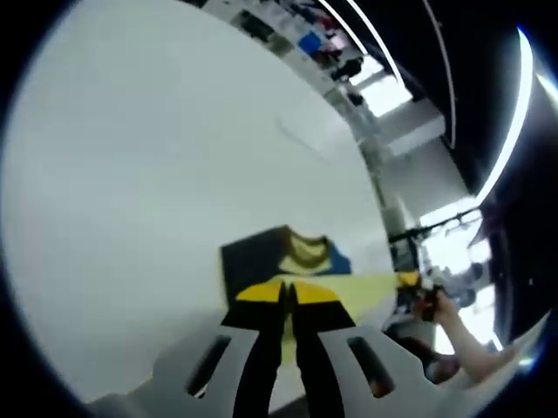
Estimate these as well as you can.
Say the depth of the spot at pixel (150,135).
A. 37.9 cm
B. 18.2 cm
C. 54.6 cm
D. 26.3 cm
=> B
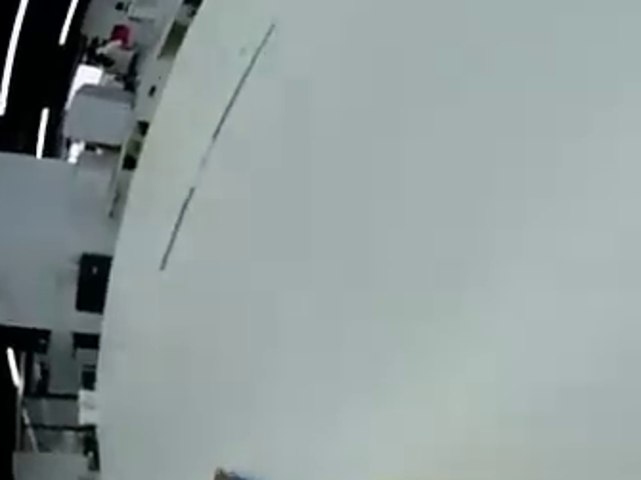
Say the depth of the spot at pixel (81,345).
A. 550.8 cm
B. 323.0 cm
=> B
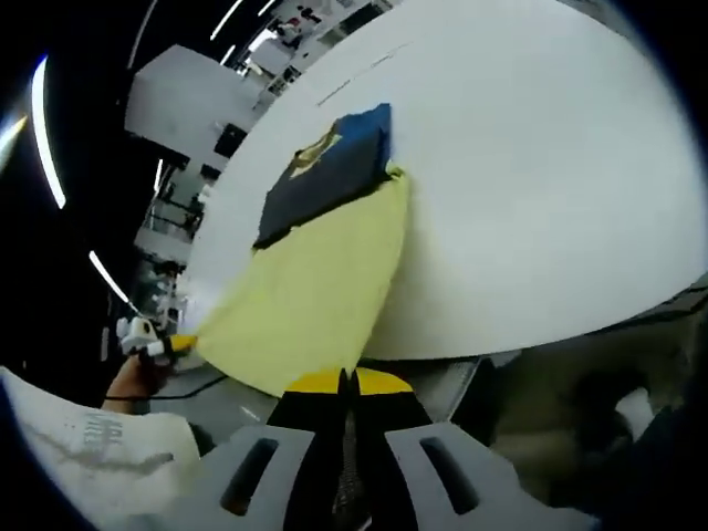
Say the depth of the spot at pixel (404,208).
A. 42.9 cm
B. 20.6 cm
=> B
